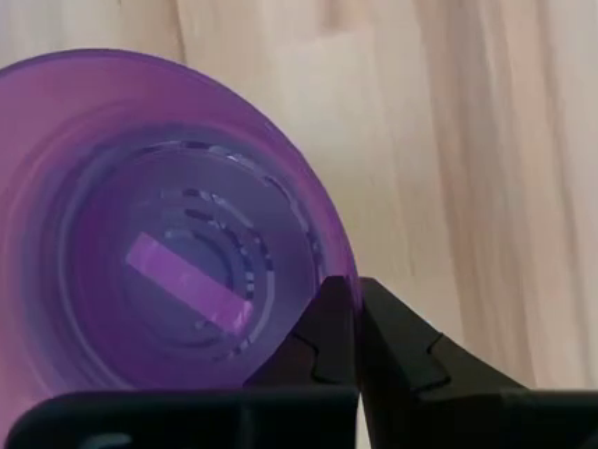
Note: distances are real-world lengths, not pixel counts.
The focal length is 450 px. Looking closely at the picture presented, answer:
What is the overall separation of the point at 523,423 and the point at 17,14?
0.307m

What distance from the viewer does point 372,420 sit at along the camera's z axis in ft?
0.287

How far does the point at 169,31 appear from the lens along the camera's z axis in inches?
9.12

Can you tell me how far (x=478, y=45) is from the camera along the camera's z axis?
0.197 metres

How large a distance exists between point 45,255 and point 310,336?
0.095 metres

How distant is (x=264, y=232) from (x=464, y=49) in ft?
0.446

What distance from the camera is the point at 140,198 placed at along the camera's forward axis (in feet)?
0.431

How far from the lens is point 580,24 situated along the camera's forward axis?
18.8 cm

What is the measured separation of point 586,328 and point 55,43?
0.982 ft

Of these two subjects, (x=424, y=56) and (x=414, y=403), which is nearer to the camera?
(x=414, y=403)

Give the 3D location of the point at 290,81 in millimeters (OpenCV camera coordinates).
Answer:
(-4, -69, 218)

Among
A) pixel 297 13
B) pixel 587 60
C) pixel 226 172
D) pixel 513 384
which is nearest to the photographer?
pixel 513 384

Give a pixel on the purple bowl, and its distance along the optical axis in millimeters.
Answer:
[113,248], 133 millimeters

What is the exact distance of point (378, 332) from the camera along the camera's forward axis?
0.262 ft

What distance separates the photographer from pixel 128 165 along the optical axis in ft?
0.425

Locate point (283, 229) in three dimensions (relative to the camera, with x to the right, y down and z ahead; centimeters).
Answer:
(-0.4, 0.1, 12.8)

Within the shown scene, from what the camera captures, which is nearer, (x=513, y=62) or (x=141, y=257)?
(x=141, y=257)

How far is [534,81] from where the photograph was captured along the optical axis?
0.193m
